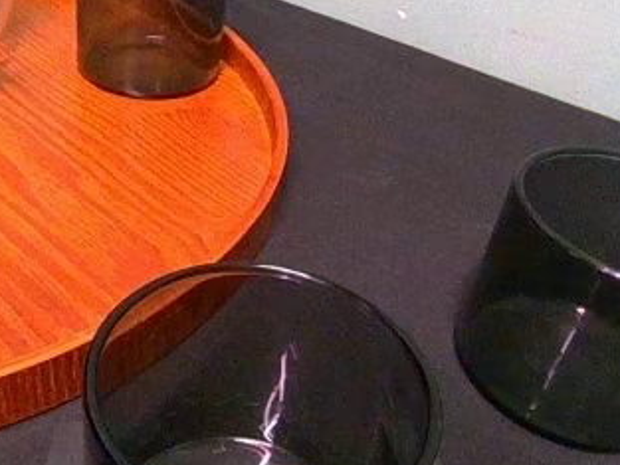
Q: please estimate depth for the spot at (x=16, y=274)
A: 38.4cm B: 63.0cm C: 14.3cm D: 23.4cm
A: D
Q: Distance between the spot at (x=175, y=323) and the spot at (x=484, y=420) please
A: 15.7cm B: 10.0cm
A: B
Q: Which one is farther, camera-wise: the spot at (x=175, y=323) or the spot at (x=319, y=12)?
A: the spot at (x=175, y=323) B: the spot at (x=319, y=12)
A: B
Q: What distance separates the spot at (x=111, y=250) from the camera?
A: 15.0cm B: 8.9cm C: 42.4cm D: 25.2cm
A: D
